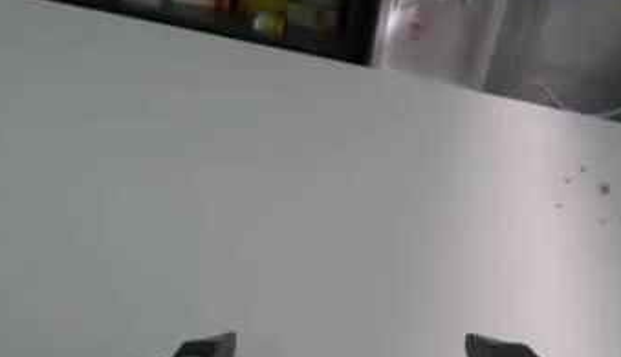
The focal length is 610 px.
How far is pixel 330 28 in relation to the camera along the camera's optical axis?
1789 millimetres

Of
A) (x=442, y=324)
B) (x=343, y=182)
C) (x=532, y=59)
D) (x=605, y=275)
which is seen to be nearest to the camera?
(x=442, y=324)

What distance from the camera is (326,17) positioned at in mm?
1785

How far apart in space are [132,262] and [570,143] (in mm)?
388

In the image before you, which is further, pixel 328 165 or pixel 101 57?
pixel 101 57

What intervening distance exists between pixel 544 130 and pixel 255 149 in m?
0.269

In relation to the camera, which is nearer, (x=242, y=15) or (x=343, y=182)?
(x=343, y=182)

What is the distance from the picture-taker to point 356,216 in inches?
15.48

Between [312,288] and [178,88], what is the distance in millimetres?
271

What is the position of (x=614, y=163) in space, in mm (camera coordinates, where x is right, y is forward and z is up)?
(255, 503, 12)

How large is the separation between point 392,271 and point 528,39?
5.205 ft

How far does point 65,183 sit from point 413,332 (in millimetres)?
236

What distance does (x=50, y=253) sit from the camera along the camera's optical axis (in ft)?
1.083

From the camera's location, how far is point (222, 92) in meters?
0.536

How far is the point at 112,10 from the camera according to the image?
1.753 m

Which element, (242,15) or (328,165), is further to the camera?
(242,15)

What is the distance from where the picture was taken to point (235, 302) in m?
0.313

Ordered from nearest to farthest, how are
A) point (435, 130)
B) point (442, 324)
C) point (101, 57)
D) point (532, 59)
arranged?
point (442, 324) → point (435, 130) → point (101, 57) → point (532, 59)

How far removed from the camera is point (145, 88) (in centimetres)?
52.5

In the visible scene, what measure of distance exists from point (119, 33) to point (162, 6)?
1.248 metres

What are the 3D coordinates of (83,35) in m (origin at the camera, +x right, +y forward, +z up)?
(-0.226, 0.615, 0.142)

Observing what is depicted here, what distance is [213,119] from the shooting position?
0.489 metres

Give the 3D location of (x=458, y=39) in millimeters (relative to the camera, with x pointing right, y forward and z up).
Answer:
(368, 1510, 343)
